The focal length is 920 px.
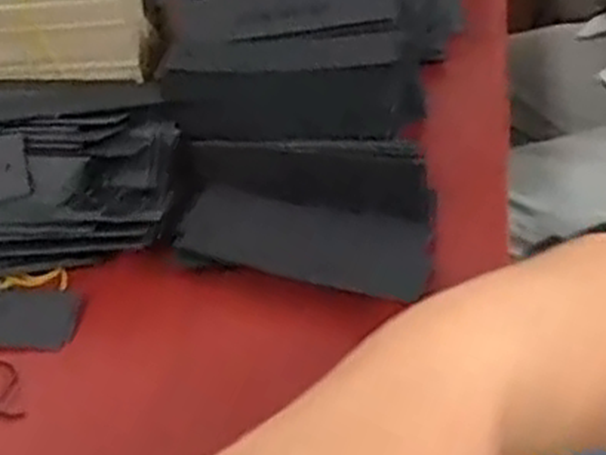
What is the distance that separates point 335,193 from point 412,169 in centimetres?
4.4

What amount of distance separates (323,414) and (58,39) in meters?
0.422

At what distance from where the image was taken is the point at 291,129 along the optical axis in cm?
50.7

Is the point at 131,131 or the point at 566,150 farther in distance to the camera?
the point at 566,150

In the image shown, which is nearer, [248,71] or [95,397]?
[95,397]

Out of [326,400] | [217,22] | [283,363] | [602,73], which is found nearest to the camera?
[326,400]

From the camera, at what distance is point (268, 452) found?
7.45 inches

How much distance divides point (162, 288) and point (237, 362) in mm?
65

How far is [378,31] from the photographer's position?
52.5 centimetres

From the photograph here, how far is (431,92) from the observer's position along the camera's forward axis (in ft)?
1.919

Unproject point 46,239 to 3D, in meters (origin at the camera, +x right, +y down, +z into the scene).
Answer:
(-0.130, 0.006, 0.472)

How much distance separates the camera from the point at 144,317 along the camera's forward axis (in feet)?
1.482

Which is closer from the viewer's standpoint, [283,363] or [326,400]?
[326,400]

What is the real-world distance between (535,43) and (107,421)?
89.0 centimetres

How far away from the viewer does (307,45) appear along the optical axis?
513 mm

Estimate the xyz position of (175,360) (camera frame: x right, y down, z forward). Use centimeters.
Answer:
(-5.9, 6.2, 43.0)

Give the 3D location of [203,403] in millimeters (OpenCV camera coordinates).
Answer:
(-44, 78, 413)

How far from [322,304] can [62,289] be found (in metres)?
0.144

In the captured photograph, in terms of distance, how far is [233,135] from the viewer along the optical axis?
509 mm

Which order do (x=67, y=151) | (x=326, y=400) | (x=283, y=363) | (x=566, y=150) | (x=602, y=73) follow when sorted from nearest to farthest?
(x=326, y=400) → (x=283, y=363) → (x=67, y=151) → (x=566, y=150) → (x=602, y=73)

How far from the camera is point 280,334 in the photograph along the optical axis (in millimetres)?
421

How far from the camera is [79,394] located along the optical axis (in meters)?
0.432

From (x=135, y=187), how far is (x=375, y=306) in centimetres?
15.4
